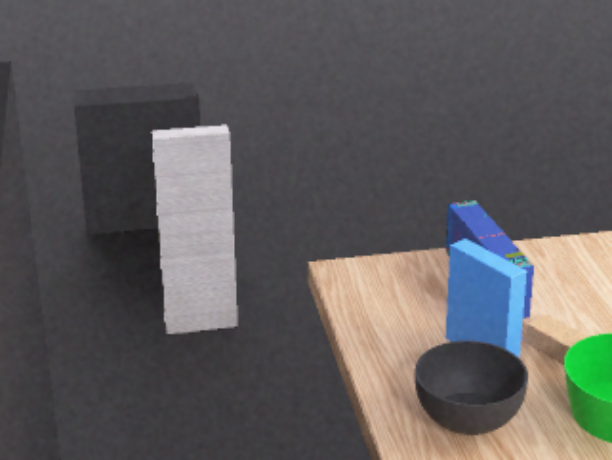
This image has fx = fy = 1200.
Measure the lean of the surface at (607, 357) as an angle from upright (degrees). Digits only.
13
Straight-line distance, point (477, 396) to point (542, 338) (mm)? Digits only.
108
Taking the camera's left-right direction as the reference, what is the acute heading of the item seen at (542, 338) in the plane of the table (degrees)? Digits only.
51
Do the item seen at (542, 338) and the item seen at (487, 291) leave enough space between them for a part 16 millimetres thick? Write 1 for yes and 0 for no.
1
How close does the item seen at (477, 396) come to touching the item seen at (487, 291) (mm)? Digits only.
26
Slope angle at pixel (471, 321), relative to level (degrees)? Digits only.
90
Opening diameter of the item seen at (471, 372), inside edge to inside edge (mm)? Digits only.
98
